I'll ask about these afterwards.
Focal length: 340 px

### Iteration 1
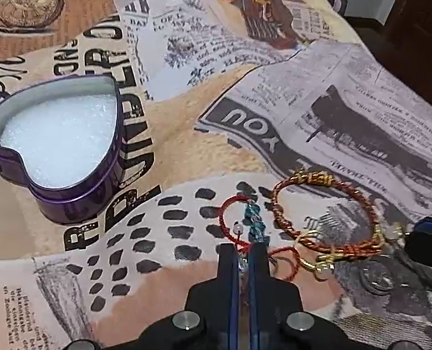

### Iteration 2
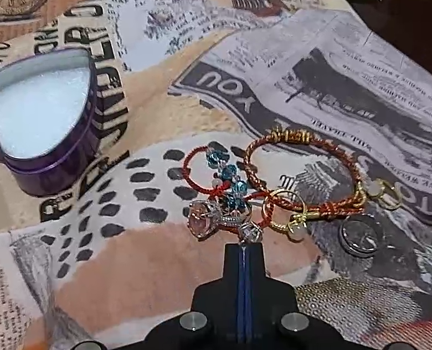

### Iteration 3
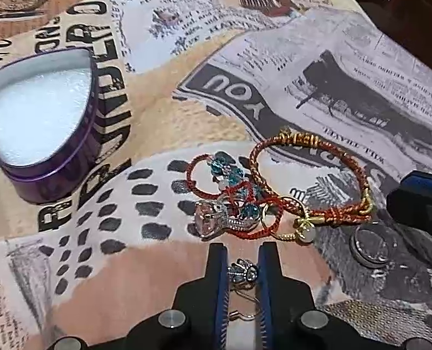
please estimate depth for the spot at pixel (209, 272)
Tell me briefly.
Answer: 10.3 cm or so.
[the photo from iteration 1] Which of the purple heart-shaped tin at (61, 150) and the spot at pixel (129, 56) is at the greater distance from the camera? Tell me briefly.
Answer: The spot at pixel (129, 56) is the farther one.
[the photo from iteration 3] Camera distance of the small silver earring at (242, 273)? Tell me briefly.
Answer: 12.9 cm from the camera.
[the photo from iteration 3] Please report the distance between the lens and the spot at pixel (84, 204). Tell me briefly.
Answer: Roughly 17.0 cm from the viewpoint.
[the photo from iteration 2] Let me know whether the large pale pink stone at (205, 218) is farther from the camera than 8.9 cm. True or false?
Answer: True
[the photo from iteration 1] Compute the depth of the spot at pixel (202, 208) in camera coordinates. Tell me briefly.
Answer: Around 17.2 cm.
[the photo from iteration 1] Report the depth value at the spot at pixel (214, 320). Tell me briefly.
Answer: Its depth is about 8.3 cm.
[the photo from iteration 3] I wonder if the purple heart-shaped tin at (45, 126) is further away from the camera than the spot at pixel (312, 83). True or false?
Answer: False
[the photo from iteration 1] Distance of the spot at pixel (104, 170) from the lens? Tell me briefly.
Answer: Its depth is about 18.9 cm.
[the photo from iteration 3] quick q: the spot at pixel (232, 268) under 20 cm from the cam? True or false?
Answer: True
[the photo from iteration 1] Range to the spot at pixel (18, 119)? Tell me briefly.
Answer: Its depth is about 20.8 cm.
